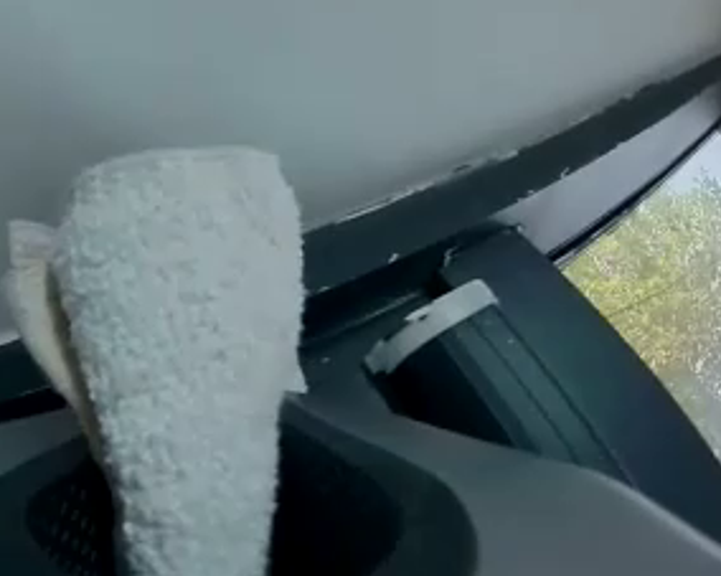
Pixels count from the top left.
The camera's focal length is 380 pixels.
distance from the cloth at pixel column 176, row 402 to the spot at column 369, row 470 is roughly 0.04 meters
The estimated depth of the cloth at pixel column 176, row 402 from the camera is 0.07 meters.
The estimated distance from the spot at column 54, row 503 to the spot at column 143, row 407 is 0.03 meters.
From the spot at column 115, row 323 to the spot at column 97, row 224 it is 0.02 meters.
